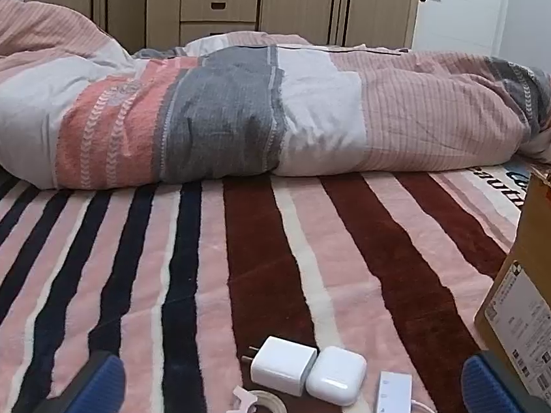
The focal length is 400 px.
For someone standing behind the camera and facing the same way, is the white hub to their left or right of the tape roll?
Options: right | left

right

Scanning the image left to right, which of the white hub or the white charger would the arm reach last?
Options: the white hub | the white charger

the white hub

